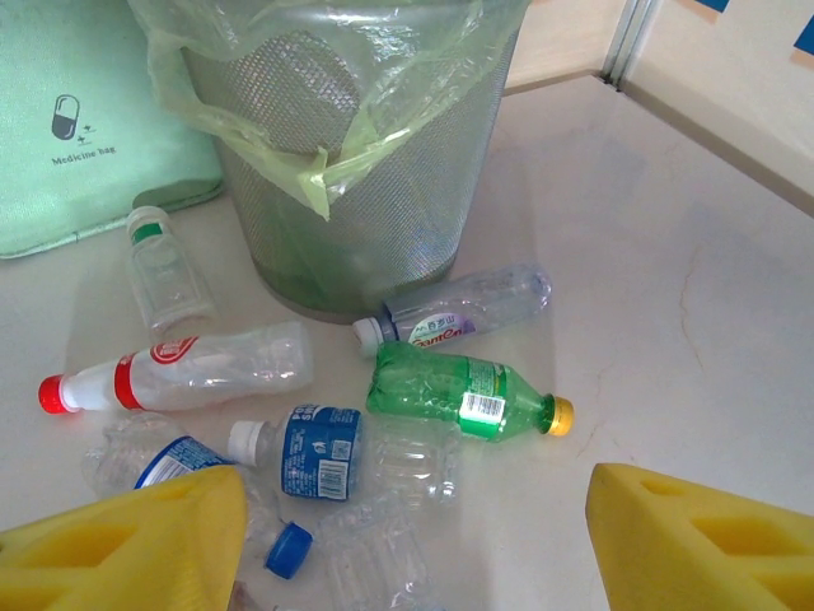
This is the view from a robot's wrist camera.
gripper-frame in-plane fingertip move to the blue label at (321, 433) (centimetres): 6.0 to the left, then 14.8 down
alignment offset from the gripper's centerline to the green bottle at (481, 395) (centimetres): 5.1 to the right, then 14.6 down
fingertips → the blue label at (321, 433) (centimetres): 24.9
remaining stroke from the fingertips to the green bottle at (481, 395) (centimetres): 23.3
